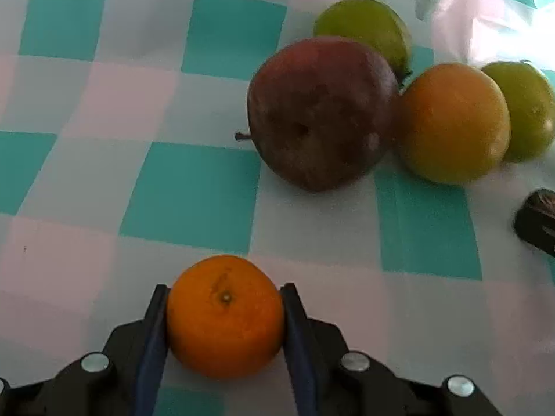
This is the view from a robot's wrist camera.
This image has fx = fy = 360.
Would you say the small orange is wider than 4.6 centimeters?

No

Where along the depth axis is the small orange, counting from the camera? Reply in plain English.

The image puts the small orange at a depth of 9.2 centimeters.

